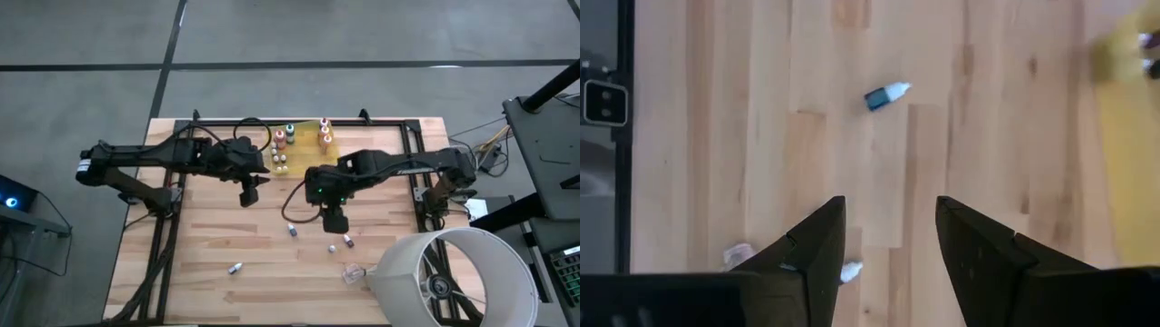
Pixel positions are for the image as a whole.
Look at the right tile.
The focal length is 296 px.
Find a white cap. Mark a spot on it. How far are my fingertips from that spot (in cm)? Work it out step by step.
Where the fingertips would meet: pixel (896, 211), depth ≈ 10.9 cm
White cap: pixel (897, 90), depth ≈ 30.3 cm
Ahead = object depth - fingertip depth = 30.3 - 10.9 = 19.4 cm
Right of the fingertips ≈ 2.0 cm
Down from the fingertips ≈ -9.1 cm
Straight-line distance = √(ahead² + right² + down²) = √(19.4² + 2.0² + (-9.1)²) = 21.5 cm
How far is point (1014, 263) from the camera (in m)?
0.064
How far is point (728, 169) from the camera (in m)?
0.334
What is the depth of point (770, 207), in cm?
33.1
